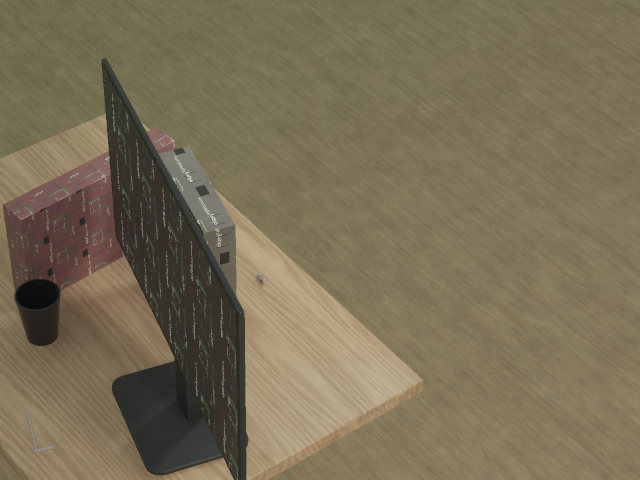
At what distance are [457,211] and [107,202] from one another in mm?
1644

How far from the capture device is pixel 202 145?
4479 mm

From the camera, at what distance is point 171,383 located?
269.3 centimetres

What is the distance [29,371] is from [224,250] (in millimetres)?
400

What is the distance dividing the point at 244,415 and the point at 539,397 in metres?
1.691

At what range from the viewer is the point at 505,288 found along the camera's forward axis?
408.9 centimetres

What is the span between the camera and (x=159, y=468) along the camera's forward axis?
2560mm

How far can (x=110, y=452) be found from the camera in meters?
2.594

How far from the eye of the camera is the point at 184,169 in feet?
8.783

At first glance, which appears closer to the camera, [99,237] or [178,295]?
[178,295]

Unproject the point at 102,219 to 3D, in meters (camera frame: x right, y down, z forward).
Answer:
(-0.374, -0.035, 2.838)

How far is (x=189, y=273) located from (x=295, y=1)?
9.172 feet

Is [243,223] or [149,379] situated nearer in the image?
[149,379]

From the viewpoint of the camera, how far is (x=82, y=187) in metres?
2.763

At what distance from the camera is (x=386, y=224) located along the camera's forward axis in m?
4.256

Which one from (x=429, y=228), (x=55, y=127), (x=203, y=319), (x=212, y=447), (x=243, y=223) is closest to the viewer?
(x=203, y=319)

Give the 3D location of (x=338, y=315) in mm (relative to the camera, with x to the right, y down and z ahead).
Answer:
(32, 130, 2832)
